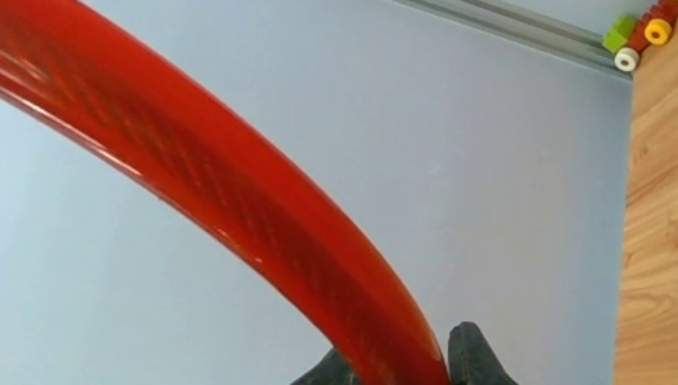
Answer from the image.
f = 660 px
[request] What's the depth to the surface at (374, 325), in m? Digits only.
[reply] 0.086
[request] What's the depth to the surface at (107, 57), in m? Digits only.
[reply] 0.071
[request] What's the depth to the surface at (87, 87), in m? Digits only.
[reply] 0.071
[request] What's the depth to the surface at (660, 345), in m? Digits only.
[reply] 0.583
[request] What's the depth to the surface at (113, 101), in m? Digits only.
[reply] 0.071
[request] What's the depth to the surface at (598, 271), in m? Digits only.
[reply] 0.755
